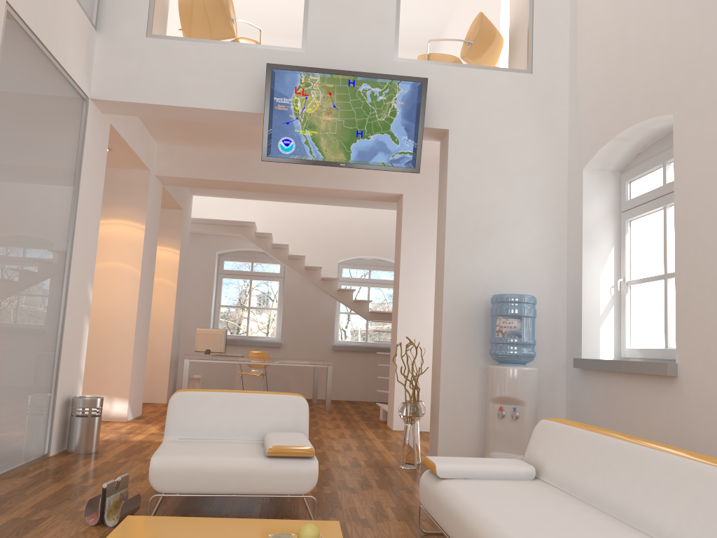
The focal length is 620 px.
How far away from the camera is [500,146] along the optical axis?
5.65 metres

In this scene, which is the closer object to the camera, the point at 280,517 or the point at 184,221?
the point at 280,517

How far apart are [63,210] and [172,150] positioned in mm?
3034

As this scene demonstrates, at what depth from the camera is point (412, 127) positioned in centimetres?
542

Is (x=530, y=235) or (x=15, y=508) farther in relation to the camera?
(x=530, y=235)

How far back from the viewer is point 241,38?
5.56 meters

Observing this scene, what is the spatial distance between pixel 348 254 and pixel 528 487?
905 cm

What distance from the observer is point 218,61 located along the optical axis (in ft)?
18.0

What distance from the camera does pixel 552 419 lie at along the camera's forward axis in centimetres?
340

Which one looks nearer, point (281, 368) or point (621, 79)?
point (621, 79)

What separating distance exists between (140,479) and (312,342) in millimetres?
7314

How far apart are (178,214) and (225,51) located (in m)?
4.68

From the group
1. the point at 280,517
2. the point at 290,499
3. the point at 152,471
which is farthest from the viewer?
the point at 290,499

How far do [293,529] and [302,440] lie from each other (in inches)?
33.3

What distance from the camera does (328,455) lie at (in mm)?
5658

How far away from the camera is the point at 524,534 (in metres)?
2.22

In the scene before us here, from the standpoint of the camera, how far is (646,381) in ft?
13.8

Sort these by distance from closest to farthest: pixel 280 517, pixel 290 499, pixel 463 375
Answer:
pixel 280 517 < pixel 290 499 < pixel 463 375

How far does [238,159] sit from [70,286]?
324 cm

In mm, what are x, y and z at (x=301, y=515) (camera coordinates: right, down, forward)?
(-333, 1441, 3624)

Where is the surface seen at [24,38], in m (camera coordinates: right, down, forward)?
(-2.21, -1.52, 4.11)

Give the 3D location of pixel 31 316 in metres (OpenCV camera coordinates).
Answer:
(-2.37, 0.34, 4.49)

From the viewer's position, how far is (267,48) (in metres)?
5.56
